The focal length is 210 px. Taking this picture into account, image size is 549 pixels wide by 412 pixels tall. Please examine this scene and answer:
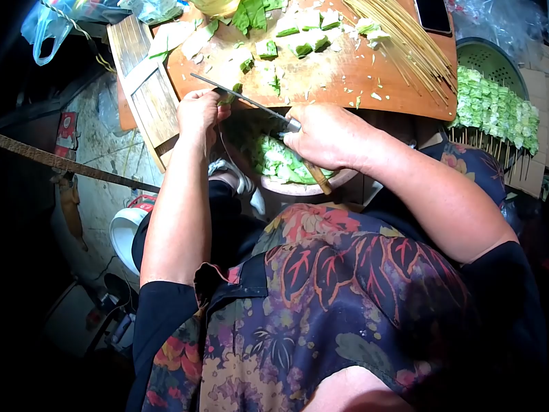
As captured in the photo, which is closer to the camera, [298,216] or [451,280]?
[451,280]

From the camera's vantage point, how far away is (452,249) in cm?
16.6

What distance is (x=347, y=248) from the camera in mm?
185

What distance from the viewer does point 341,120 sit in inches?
7.93

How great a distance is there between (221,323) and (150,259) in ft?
0.35

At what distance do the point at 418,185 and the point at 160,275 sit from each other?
0.923ft

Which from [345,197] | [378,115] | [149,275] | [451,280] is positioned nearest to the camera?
[451,280]

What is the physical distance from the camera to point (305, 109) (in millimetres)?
220

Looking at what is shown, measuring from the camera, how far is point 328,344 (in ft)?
0.41

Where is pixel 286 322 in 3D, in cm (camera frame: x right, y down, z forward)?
(0.8, 9.3, 15.1)

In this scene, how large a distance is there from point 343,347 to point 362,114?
1.573ft

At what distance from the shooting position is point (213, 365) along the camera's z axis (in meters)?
0.13

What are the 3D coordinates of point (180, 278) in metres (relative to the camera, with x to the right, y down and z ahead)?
(-0.108, 0.082, 0.215)

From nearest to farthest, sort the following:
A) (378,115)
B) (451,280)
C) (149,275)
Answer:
(451,280), (149,275), (378,115)

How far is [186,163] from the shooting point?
25.5 cm

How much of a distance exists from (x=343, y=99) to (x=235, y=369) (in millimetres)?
402

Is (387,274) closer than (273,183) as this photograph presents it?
Yes

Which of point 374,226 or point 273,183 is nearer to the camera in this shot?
point 374,226

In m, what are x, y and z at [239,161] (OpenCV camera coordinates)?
(-0.089, -0.111, 0.522)

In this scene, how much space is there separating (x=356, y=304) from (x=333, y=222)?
177mm

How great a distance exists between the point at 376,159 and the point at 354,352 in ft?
0.57

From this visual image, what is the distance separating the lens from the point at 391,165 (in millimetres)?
176

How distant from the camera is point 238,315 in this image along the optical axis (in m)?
0.17
